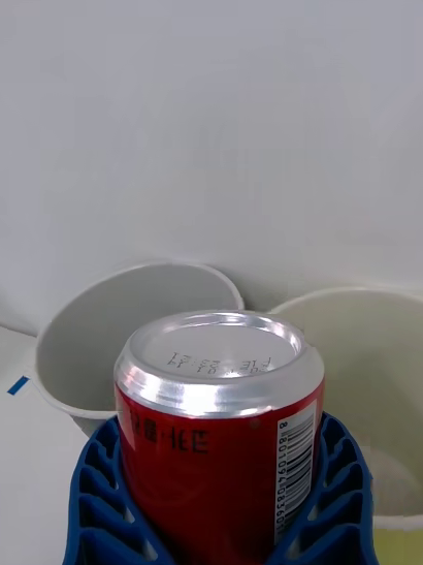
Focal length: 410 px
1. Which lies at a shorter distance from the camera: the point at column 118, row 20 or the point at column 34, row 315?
The closer one is the point at column 118, row 20.
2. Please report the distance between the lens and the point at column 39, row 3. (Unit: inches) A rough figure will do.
That's 14 in.
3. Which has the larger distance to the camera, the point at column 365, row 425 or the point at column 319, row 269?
It would be the point at column 365, row 425.
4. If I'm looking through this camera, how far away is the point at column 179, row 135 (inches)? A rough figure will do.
I'd say 15 in.
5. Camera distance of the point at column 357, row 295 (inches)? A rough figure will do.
About 14 in from the camera.
